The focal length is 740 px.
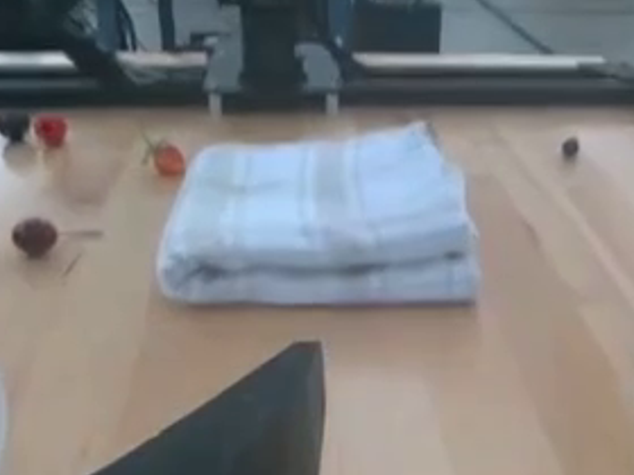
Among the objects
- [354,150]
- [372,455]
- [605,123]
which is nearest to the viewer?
[372,455]

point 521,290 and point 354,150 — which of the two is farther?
point 354,150

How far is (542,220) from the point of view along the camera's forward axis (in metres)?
0.494

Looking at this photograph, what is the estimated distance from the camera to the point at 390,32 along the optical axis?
2260 mm

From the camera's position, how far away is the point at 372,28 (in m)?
2.250

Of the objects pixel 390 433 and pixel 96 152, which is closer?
pixel 390 433

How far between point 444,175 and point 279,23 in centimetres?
30.6

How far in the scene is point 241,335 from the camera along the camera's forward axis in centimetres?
38.3

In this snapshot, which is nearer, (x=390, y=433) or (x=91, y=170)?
(x=390, y=433)

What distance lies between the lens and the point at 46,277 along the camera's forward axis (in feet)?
1.434

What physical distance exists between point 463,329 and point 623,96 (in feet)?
1.433

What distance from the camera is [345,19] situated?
88.75 inches

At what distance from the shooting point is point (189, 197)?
0.448m

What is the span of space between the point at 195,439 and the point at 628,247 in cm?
43.3

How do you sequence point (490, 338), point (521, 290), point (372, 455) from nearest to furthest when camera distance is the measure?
point (372, 455)
point (490, 338)
point (521, 290)

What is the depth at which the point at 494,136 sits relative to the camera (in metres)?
0.640

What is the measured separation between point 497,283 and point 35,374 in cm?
24.7

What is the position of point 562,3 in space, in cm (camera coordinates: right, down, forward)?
(126.1, -119.8, 370.7)

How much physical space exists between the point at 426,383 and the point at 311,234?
103 mm

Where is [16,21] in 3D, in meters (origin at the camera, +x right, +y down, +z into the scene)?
(-0.148, -0.107, 0.393)

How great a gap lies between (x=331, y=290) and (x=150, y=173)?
0.231 metres

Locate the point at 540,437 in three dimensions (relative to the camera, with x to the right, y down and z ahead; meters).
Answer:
(0.097, 0.087, 0.308)

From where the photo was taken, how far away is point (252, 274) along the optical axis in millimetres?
396
